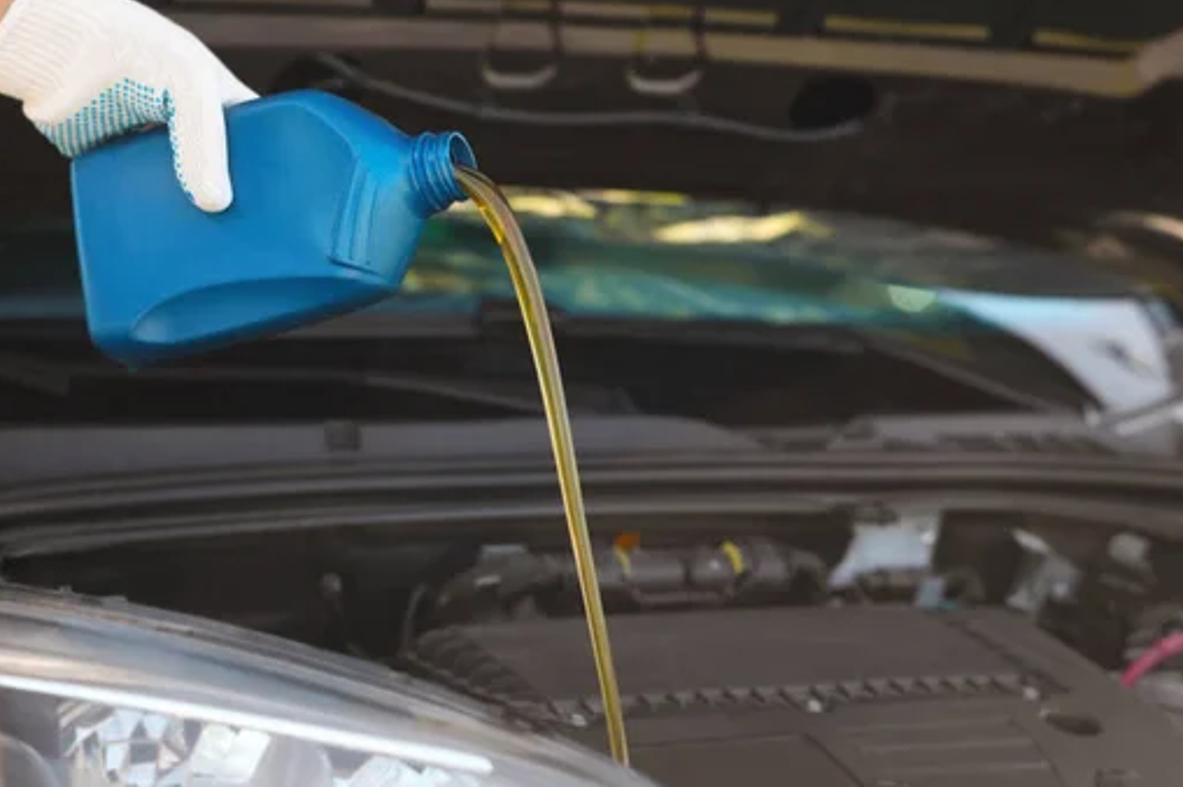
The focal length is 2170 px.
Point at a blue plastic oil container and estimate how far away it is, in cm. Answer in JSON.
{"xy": [268, 236], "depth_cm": 119.8}
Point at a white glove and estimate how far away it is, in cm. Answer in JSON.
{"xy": [112, 75], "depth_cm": 122.0}
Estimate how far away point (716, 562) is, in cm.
158.8
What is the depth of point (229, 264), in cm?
120.9
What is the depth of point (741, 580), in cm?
158.8
